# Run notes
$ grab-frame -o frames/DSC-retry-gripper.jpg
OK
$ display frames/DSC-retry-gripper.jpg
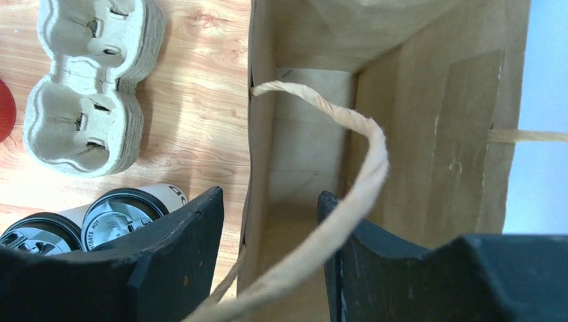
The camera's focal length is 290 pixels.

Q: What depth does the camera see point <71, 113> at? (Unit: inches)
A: 13.0
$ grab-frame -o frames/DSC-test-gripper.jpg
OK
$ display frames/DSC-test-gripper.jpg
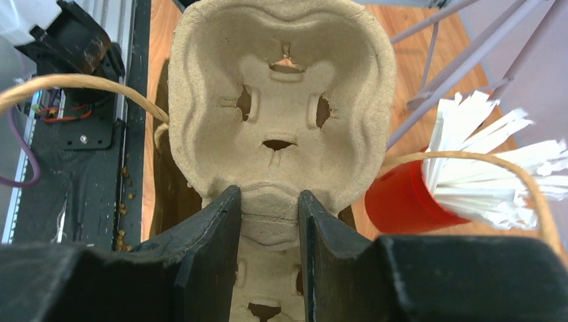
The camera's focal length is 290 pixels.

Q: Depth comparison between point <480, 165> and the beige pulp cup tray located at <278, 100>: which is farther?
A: point <480, 165>
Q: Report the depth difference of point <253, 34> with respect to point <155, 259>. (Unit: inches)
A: 3.5
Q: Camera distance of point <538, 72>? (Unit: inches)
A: 21.4
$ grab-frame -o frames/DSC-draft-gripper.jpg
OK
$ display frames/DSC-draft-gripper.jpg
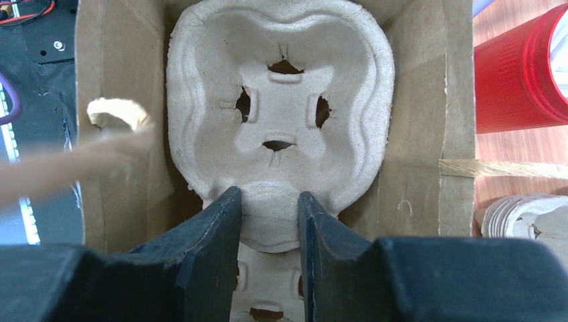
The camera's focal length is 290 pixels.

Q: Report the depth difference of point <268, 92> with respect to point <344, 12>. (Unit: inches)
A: 1.7
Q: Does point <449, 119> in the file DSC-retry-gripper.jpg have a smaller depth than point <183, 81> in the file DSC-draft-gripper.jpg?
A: nope
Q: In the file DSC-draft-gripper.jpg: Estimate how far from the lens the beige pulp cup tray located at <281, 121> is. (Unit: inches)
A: 6.7
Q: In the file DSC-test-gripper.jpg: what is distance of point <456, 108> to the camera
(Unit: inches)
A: 12.6
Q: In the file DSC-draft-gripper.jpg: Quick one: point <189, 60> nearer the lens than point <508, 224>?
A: yep
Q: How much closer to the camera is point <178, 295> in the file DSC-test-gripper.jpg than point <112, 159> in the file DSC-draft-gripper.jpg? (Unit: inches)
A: 1.8
